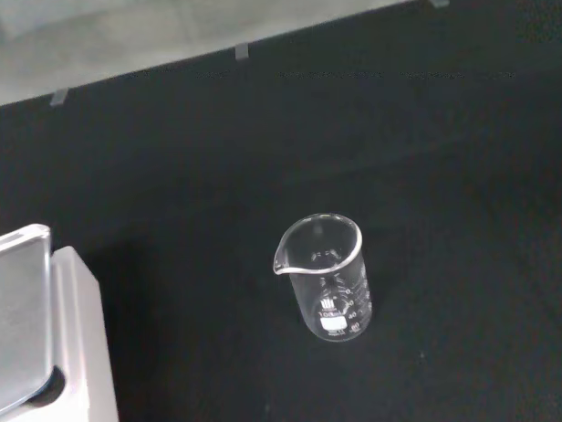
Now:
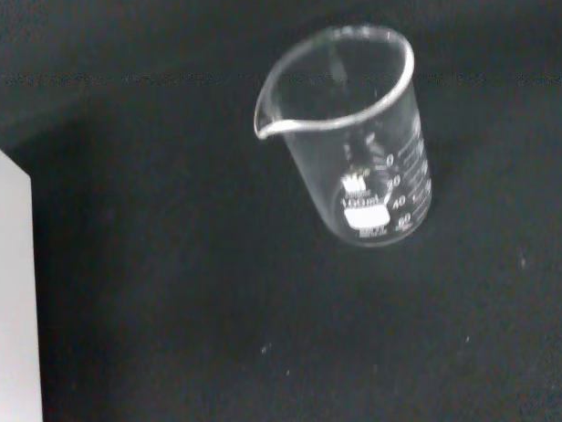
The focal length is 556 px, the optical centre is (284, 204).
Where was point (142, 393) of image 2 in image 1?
out of view
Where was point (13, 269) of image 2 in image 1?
[99, 346]
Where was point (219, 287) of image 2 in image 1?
[237, 363]
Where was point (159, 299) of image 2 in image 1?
[196, 370]
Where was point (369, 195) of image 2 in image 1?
[336, 310]
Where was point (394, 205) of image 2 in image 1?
[349, 316]
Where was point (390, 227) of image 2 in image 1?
[347, 330]
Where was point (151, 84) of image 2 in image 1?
[185, 218]
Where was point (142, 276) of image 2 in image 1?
[184, 354]
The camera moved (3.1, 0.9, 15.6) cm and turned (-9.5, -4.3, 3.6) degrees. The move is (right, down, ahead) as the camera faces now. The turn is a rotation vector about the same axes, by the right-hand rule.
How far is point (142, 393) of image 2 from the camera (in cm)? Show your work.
Match in image 1: out of view, so can't triangulate
Estimated depth ≈ 23.1 cm
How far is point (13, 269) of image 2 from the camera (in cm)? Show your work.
Match in image 1: (99, 346)
Lens distortion: small
With the camera's turn undone = (99, 346) rotated by (9.5, 4.3, -3.6) degrees = (155, 258)
Disparity in x = 155 - 13 = 142 px
Pixels from centre = 155 - 284 = -129 px
Depth = (focal length × move right - pixels from centre × move ahead) / disparity = (556 × 3.1 - (-129) × 15.6) / 142 = (1723.6 - (-2012.4)) / 142 = 3736 / 142 = 26.3 cm
